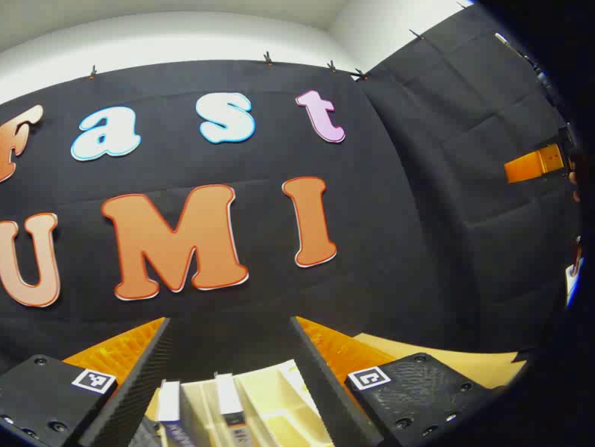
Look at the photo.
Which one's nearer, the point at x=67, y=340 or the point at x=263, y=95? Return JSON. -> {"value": "point at x=67, y=340"}
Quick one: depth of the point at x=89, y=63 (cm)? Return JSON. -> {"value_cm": 53.5}
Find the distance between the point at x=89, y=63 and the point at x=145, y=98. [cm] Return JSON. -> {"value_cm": 51.5}
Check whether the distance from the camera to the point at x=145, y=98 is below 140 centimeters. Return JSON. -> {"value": true}
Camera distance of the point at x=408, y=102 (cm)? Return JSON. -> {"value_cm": 95.9}
